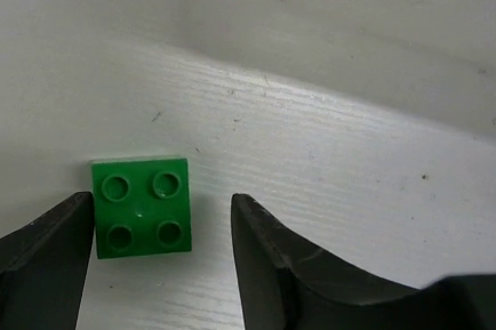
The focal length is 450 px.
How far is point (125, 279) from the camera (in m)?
0.164
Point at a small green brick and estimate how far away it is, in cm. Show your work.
Pixel: (141, 194)
Opposite edges: (139, 160), (145, 254)
Size in the image = sqrt((145 - 139)^2 + (254 - 160)^2) = 94 px
Actual size: about 3.1 cm
Depth = focal length * actual size / size in the image = 450 * 3.1 / 94 = 14.8 cm
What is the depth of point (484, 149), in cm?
18.1
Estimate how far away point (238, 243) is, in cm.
14.3
